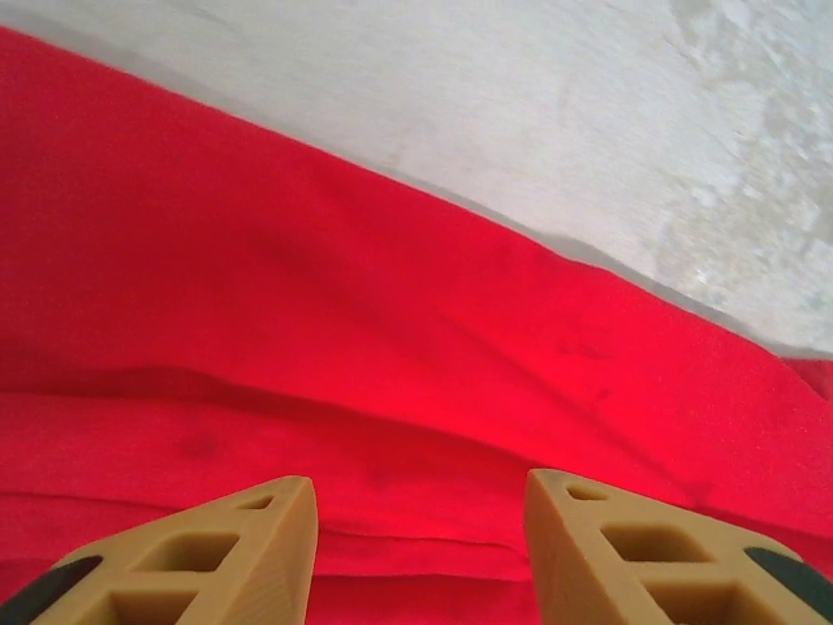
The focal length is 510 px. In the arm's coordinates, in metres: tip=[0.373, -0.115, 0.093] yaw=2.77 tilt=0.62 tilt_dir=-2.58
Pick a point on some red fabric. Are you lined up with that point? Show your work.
Red fabric: pixel (236, 309)
Where the gripper would land if it went straight down: (321, 422)
Offset right in the image ≈ -0.027 m
Offset up in the image ≈ 0.036 m
Image right, in the arm's axes = (cos(yaw), sin(yaw)) = (cos(2.77), sin(2.77)) = (-0.932, 0.363)
Image up, in the arm's axes = (-sin(yaw), cos(yaw)) = (-0.363, -0.932)
Move = offset right * image right + offset up * image up = -0.027 * (-0.932, 0.363) + 0.036 * (-0.363, -0.932) = (0.012, -0.043) m
Goal = tip + move = (0.373, -0.115) + (0.012, -0.043) = (0.385, -0.158) m
Length of the move = sqrt(0.012^2 + (-0.043)^2) = 0.045 m
Lined up (within 0.02 m)? 0.045 >= 0.02, so no
